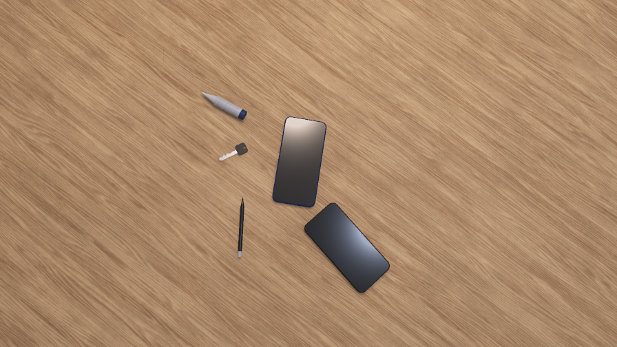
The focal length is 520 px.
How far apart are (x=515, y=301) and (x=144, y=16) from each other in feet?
2.762

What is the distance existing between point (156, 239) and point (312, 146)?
1.021 ft

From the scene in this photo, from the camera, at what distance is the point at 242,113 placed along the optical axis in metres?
0.919

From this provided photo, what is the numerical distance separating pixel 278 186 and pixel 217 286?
19.7cm

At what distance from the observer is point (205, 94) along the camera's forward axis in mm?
928

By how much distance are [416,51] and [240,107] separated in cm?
35.0

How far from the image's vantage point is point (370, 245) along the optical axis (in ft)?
2.939

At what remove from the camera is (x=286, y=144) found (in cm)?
92.3

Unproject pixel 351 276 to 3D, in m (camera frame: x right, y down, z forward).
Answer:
(0.073, 0.175, 0.882)

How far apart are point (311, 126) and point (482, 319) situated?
17.60 inches

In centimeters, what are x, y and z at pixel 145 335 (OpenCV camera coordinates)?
(-26.5, 26.4, 84.5)

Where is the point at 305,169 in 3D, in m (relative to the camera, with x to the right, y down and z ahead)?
(-0.005, -0.007, 0.916)

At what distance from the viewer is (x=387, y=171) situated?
93.5 cm

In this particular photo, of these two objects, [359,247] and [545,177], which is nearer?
[359,247]

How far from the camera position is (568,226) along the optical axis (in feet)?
3.079

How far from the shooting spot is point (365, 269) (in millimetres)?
886

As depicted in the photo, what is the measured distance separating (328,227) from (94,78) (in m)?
0.496

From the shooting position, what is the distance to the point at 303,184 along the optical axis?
0.910 meters

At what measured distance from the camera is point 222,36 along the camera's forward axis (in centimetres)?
96.6
